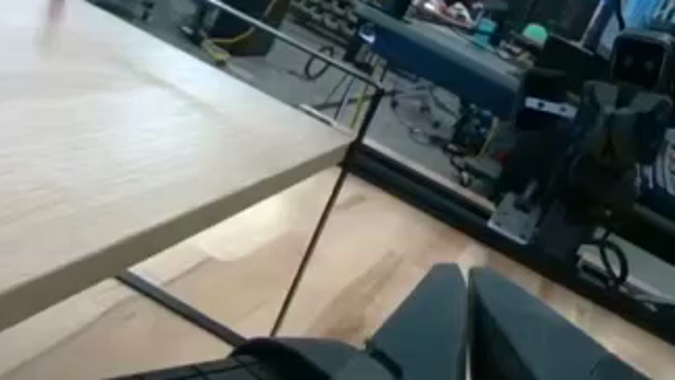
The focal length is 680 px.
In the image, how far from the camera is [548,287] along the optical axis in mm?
716

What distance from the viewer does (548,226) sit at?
747 mm

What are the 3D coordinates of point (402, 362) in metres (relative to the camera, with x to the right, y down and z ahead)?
(0.007, 0.018, 0.071)

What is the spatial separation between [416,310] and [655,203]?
100.6 cm

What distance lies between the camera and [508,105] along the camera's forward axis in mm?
1049

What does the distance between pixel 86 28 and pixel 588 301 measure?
57.6 centimetres

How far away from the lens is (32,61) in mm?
305

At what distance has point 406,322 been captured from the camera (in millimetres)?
82

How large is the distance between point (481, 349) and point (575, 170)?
684mm

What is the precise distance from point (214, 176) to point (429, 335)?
0.198m

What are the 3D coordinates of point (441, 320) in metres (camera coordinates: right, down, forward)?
(0.013, 0.016, 0.082)

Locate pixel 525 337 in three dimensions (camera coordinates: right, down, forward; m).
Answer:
(0.022, 0.017, 0.076)

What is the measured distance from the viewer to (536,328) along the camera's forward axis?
79 millimetres

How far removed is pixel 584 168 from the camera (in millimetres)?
718

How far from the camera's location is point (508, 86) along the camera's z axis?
1047 mm

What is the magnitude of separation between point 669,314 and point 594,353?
735 millimetres

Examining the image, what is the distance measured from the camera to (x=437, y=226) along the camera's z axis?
722 millimetres
